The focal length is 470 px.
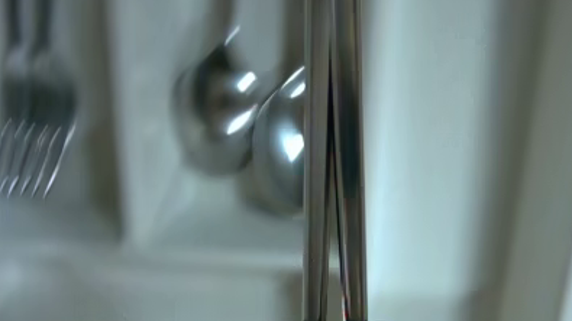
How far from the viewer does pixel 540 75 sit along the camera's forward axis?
0.23m

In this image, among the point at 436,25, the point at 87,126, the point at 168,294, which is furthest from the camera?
the point at 168,294

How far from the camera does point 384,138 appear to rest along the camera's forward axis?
24.2 cm

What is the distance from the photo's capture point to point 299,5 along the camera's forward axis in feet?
0.75

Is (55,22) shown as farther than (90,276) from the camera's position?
No

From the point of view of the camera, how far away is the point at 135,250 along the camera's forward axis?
10.77 inches

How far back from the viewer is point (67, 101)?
253mm

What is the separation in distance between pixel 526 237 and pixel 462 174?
0.05 meters

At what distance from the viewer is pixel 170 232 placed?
267 mm

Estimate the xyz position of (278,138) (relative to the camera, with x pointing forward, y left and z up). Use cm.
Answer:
(24.2, 0.3, 1.1)

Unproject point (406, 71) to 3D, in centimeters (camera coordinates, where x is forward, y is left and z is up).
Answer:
(23.4, -6.1, 4.5)

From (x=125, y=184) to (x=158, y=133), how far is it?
1.38 inches

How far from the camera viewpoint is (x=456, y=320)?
26.0 cm

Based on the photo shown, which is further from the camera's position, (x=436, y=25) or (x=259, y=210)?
(x=259, y=210)

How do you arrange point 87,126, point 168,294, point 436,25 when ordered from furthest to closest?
point 168,294, point 87,126, point 436,25

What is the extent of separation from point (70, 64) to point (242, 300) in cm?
15.3

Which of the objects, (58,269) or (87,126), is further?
(58,269)

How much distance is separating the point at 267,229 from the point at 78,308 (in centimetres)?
12.3

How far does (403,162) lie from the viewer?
24.4 cm

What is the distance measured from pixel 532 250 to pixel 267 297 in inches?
5.97

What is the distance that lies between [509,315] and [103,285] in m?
0.23

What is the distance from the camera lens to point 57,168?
0.26 meters

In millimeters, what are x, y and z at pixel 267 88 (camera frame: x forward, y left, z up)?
(238, 9, 35)
